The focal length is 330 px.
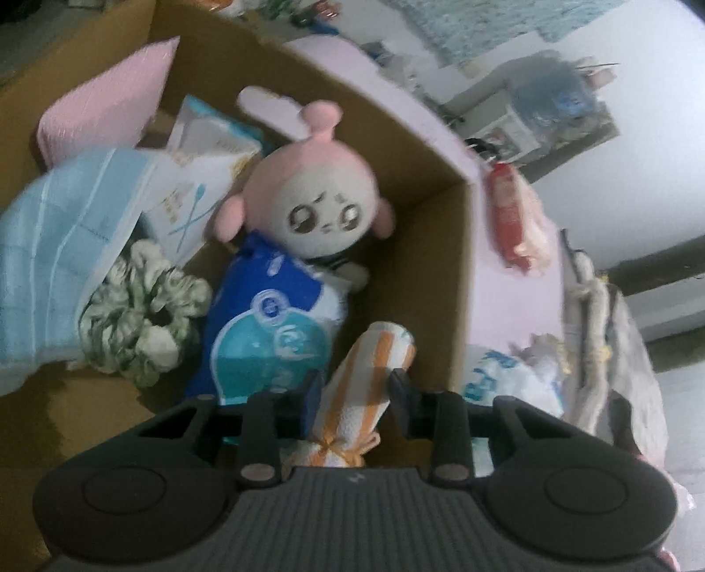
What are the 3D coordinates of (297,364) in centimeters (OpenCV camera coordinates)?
(-3.2, 3.6, 17.6)

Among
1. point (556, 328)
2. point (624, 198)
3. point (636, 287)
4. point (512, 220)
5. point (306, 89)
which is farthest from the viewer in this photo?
point (636, 287)

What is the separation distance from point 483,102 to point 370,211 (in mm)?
1524

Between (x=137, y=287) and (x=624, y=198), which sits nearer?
(x=137, y=287)

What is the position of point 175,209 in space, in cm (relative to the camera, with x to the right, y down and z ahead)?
(-11.2, -5.6, 17.6)

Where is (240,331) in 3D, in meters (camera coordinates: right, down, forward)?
(-0.060, 0.017, 0.164)

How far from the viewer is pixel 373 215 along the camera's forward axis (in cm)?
23.1

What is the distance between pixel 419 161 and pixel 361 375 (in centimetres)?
16.4

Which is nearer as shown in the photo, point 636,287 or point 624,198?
point 624,198

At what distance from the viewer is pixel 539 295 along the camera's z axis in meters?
0.504

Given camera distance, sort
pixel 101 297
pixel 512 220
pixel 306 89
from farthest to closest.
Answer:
pixel 512 220 > pixel 306 89 > pixel 101 297

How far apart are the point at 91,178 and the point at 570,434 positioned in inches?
8.82

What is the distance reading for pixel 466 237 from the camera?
0.671 ft

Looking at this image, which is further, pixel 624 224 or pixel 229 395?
pixel 624 224

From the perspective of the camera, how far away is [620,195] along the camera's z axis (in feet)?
4.607

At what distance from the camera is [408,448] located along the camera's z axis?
15.6 cm

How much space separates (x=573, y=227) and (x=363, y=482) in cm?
228.2

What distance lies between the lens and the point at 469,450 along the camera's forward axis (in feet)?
0.220

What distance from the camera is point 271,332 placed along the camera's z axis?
172 mm

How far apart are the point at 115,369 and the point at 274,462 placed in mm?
150

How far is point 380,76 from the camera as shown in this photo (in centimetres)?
42.0

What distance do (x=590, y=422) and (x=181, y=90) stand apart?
2.336ft

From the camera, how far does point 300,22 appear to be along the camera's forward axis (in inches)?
39.86
